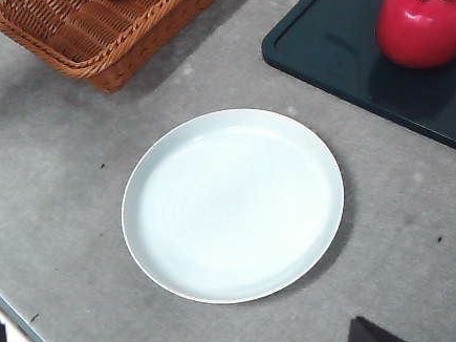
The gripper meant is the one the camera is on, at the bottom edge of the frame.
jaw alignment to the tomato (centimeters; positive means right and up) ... [+19.4, +8.8]
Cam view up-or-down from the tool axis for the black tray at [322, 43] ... up
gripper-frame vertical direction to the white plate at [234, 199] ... down
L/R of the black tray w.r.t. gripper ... right
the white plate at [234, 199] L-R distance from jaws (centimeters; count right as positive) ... +4.8
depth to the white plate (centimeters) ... 40.8
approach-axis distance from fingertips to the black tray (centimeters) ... 38.8
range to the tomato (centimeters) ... 36.7
